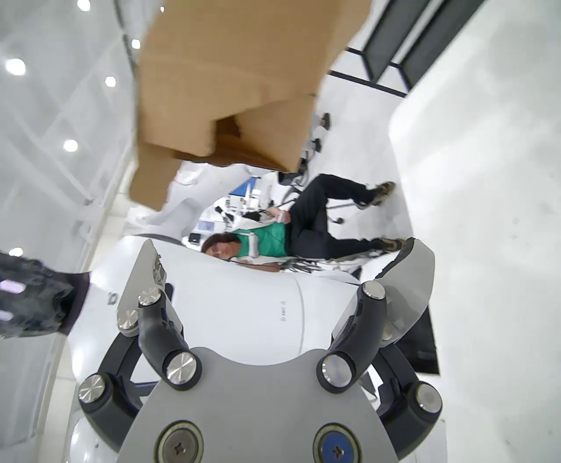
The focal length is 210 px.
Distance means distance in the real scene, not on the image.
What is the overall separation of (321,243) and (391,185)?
63.2 centimetres

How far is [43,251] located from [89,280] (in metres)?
4.272

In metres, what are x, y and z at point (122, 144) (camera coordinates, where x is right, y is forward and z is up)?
(-2.972, 4.176, 1.537)

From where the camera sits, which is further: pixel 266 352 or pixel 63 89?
pixel 63 89

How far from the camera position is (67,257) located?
3.601 m

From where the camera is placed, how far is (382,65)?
88.4 centimetres

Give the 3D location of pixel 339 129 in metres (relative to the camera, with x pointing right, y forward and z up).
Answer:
(0.741, 2.183, 0.964)

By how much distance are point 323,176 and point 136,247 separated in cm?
106.6

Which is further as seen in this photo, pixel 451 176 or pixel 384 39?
pixel 384 39

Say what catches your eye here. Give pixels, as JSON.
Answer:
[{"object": "carton", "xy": [236, 75]}]

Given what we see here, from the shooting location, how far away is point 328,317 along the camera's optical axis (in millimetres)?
412

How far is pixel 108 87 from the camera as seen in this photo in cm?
354.2

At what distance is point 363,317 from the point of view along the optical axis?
0.225ft

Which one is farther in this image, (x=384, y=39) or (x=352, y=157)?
(x=352, y=157)

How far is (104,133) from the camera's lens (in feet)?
12.318

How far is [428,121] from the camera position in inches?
15.62

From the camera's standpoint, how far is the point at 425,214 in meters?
0.387

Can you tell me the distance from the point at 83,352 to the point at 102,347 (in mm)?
51
